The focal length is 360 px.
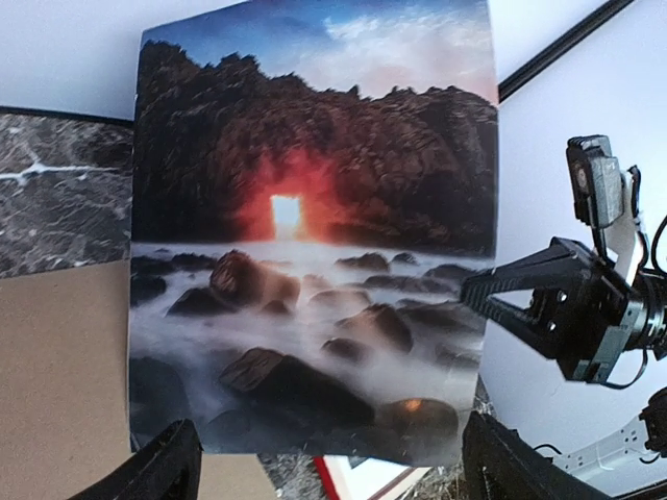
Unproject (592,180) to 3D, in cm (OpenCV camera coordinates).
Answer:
(15.2, -4.0, 16.0)

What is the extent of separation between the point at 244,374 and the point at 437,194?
0.20 meters

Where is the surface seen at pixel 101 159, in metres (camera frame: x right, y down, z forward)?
(-0.271, -0.111, 0.368)

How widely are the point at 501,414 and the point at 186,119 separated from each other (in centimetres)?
88.7

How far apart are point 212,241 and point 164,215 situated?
5.0cm

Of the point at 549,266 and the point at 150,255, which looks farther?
the point at 150,255

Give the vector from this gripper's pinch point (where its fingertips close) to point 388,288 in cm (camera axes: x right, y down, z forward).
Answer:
(3.9, -3.0, 13.9)

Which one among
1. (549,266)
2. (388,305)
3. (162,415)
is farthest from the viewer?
(162,415)

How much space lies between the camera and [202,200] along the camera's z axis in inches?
10.19

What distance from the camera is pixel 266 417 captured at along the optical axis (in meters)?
0.27

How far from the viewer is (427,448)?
24.3cm

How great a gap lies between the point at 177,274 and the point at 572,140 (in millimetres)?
299

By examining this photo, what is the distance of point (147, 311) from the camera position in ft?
0.92

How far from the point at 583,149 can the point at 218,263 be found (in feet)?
0.85

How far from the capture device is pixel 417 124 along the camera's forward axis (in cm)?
20.7

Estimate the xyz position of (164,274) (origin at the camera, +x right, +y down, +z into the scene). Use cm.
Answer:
(-13.3, 1.9, 27.6)

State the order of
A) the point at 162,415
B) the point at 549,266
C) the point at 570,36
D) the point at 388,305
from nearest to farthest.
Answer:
the point at 549,266
the point at 388,305
the point at 162,415
the point at 570,36

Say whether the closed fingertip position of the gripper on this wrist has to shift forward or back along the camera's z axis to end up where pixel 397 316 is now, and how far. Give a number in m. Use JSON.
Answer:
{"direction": "forward", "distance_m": 0.140}

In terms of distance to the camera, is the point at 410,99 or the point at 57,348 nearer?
the point at 410,99

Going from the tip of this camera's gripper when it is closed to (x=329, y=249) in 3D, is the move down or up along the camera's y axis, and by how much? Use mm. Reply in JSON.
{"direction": "up", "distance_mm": 55}

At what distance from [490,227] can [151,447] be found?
20.6 cm

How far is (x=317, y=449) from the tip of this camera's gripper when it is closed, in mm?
198

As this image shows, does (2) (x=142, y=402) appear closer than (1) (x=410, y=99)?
No

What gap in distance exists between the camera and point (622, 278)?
16.6cm

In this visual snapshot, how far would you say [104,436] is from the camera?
0.770ft

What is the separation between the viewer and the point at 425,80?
0.658 ft

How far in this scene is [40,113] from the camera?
329mm
